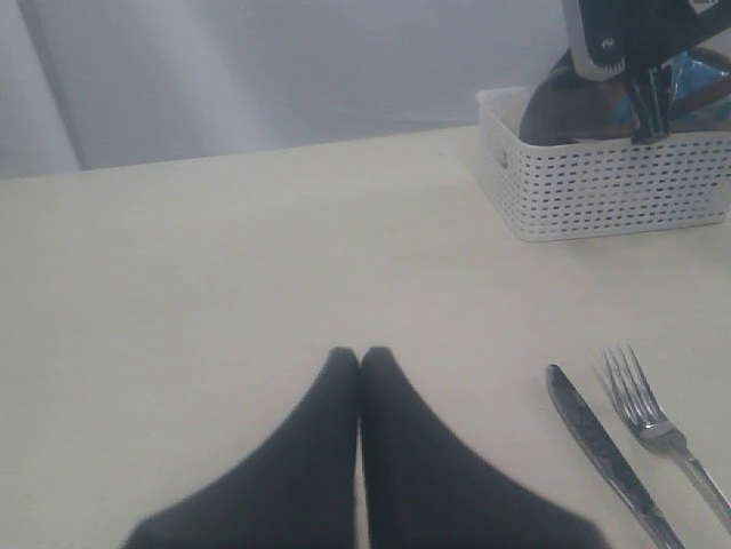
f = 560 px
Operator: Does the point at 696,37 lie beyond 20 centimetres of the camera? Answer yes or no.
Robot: yes
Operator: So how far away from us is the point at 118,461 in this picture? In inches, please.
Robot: approx. 12.9 inches
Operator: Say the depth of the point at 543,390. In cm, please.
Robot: approx. 34.9 centimetres
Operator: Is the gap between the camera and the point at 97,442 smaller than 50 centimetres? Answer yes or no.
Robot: yes
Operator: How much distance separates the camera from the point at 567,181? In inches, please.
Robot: approx. 17.4 inches
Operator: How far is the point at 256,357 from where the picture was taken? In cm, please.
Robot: approx. 38.7 centimetres
